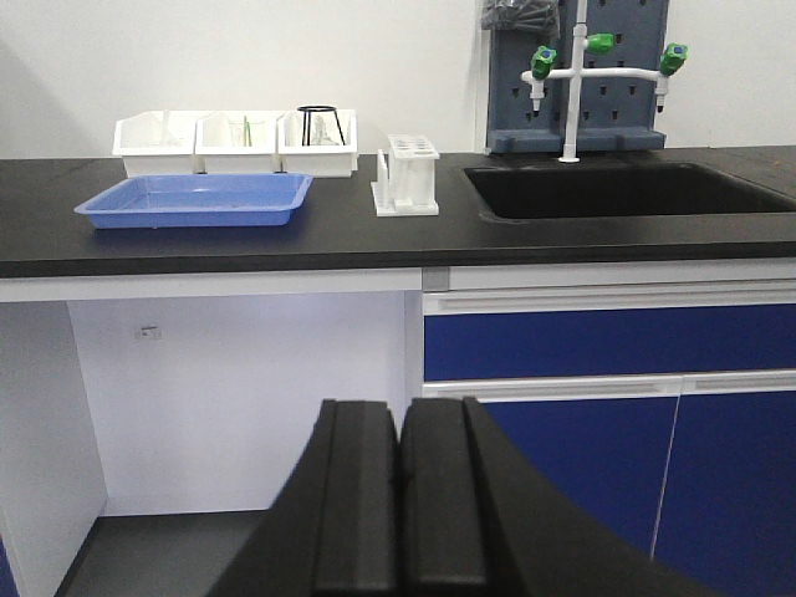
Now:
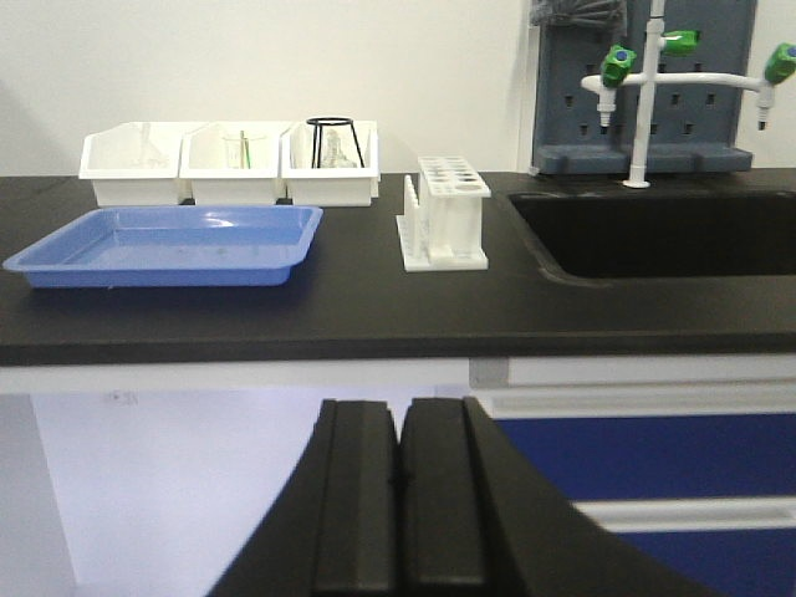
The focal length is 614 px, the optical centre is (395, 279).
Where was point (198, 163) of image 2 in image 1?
[209, 142]
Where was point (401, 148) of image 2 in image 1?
[376, 133]
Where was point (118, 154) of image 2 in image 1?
[141, 137]
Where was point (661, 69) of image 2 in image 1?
[589, 65]
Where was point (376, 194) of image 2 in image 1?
[355, 168]
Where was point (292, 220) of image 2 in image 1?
[289, 183]
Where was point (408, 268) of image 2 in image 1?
[379, 214]
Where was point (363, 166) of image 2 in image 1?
[345, 144]
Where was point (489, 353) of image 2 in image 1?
[435, 264]
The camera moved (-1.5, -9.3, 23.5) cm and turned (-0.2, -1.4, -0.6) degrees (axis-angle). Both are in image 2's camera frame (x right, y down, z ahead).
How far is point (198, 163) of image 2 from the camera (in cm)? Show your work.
Same point in image 1: (209, 142)
Lens distortion: small
Without the rotation = (209, 142) rotated by (0.2, 1.4, 0.6) degrees = (227, 139)
Parallax in x = 227 − 198 = 29 px
Pixels from centre = 227 − 395 = -168 px
Depth = (focal length × move right − pixels from centre × move ahead) ÷ parallax = (614 × (-1.5) − (-168) × 23.5) ÷ 29 = (-921 − (-3948)) ÷ 29 = 3027 ÷ 29 = 104.4 cm
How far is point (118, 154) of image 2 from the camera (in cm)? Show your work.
Same point in image 1: (141, 137)
Lens distortion: small
Without the rotation = (141, 137) rotated by (0.2, 1.4, 0.6) degrees = (160, 134)
Parallax in x = 160 − 118 = 42 px
Pixels from centre = 160 − 395 = -235 px
Depth = (focal length × move right − pixels from centre × move ahead) ÷ parallax = (614 × (-1.5) − (-235) × 23.5) ÷ 42 = (-921 − (-5522.5)) ÷ 42 = 4601.5 ÷ 42 = 109.6 cm
